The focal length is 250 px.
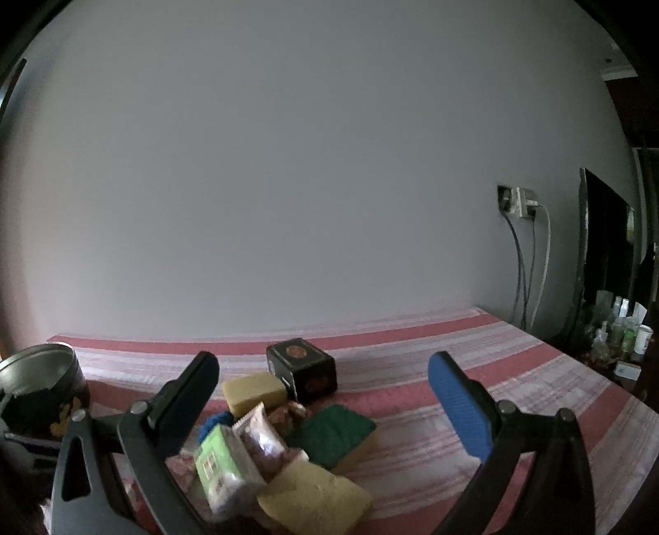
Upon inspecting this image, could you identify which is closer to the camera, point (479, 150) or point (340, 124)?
point (340, 124)

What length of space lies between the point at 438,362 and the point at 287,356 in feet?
0.74

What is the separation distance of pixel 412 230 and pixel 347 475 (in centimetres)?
44.5

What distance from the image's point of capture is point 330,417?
213 mm

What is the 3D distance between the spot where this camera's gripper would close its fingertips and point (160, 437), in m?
0.09

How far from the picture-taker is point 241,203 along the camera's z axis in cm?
42.7

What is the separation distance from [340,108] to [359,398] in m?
0.49

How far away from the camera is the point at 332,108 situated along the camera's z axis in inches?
15.99

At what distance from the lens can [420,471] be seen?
162mm

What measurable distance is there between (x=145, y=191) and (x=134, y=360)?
32.4cm

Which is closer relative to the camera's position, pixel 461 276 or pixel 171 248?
pixel 171 248

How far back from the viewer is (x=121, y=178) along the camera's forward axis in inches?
14.51

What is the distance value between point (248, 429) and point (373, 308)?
37.0cm

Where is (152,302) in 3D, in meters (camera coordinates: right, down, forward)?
(-0.356, 0.044, 0.442)

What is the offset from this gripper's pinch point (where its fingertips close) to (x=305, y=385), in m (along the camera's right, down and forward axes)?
(-0.021, 0.079, 0.135)

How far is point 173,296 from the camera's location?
0.45m

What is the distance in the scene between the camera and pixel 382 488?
0.15 metres

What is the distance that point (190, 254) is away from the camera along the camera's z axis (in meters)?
0.43

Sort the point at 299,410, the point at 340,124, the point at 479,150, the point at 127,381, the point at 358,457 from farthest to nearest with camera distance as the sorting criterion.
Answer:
1. the point at 479,150
2. the point at 340,124
3. the point at 127,381
4. the point at 299,410
5. the point at 358,457

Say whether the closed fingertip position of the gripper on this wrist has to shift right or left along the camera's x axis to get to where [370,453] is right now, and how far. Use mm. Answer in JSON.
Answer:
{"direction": "right", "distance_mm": 41}

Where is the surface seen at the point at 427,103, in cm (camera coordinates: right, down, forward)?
(23.1, -39.6, 42.8)

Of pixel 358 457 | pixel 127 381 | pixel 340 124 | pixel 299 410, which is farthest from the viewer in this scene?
pixel 340 124

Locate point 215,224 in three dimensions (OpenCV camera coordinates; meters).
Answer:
(-0.198, -0.104, 0.428)

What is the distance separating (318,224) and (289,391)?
29.9cm

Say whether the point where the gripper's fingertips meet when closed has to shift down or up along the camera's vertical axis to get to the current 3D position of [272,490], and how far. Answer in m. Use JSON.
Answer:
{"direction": "down", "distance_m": 0.109}

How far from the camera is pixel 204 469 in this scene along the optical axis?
5.71 inches

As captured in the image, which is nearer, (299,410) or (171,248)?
(299,410)
